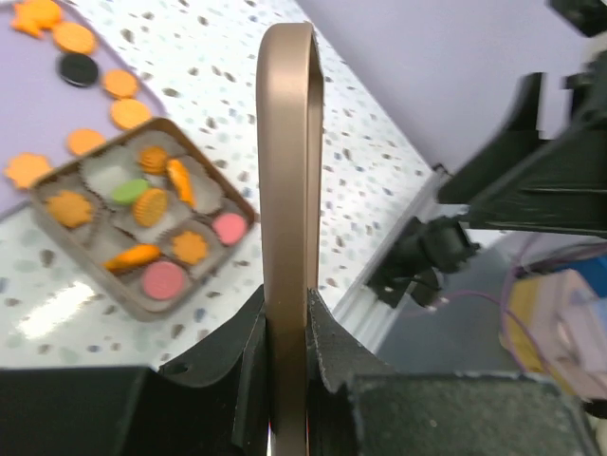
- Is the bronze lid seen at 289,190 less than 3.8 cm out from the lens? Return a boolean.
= False
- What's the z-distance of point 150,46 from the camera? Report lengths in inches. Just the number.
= 21.7
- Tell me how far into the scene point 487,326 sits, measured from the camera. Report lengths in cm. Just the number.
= 73.1
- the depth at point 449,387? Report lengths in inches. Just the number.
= 1.3
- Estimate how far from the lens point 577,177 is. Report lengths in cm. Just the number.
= 20.1
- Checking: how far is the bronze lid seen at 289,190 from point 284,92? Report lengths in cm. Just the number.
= 2.3
